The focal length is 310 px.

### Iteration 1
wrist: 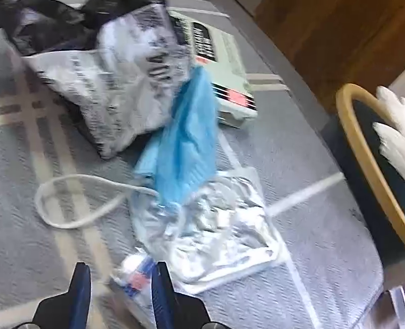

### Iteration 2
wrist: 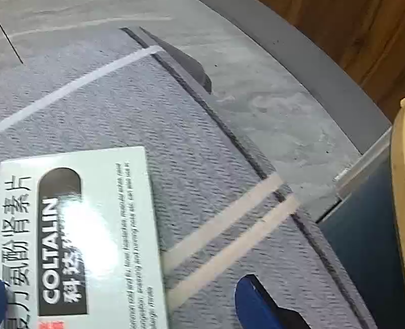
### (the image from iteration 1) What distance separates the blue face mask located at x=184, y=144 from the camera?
6.1 in

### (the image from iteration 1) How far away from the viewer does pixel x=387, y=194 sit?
10.6 in

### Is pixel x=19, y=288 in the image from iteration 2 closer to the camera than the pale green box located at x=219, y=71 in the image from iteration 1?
Yep

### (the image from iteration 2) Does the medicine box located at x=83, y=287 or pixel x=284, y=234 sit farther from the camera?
Pixel x=284, y=234

